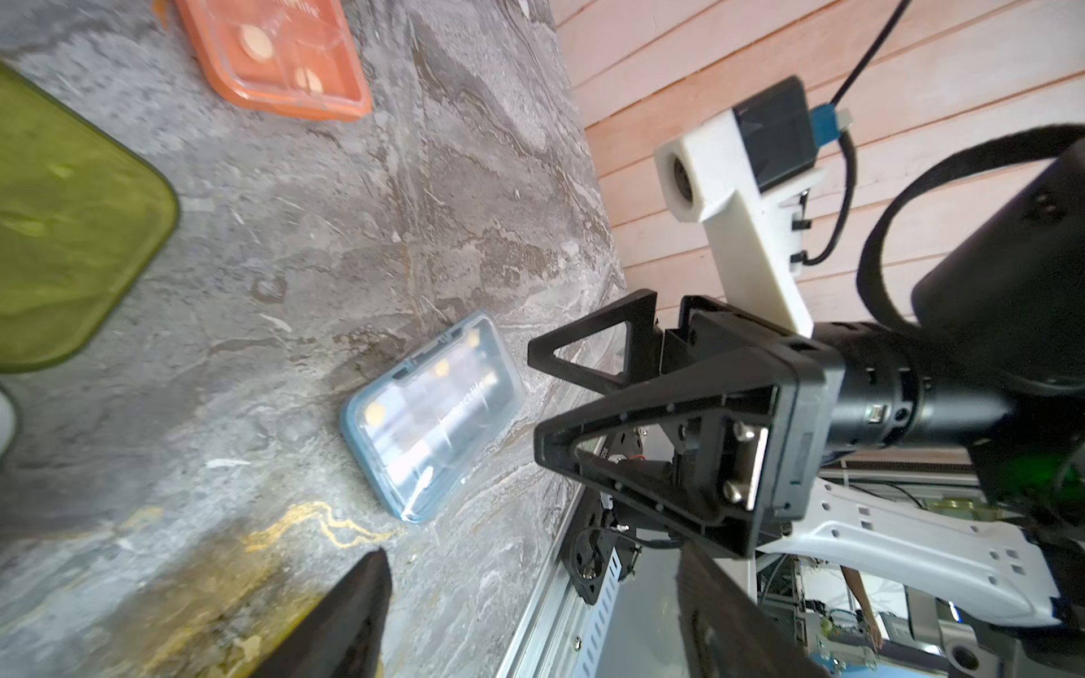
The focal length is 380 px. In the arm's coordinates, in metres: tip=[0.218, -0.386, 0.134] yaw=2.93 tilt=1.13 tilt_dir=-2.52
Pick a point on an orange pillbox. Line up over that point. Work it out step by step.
Orange pillbox: pixel (276, 52)
Where the gripper would land: (302, 519)
Offset right in the picture ≈ -0.047 m
Offset up in the picture ≈ 0.173 m
Picture right, in the arm's axes = (cos(yaw), sin(yaw)) = (cos(2.93), sin(2.93)) = (-0.978, 0.210)
Picture up, in the arm's axes = (-sin(yaw), cos(yaw)) = (-0.210, -0.978)
Move = offset right × picture right + offset up × picture up = -0.047 × (-0.978, 0.210) + 0.173 × (-0.210, -0.978) = (0.010, -0.179) m
New position = tip + move = (0.218, -0.386) + (0.010, -0.179) = (0.228, -0.565) m
Length of the move = √(0.010² + (-0.179)²) = 0.179 m
Lined up to begin with (within 0.02 m)? 0.179 ≥ 0.02, so no
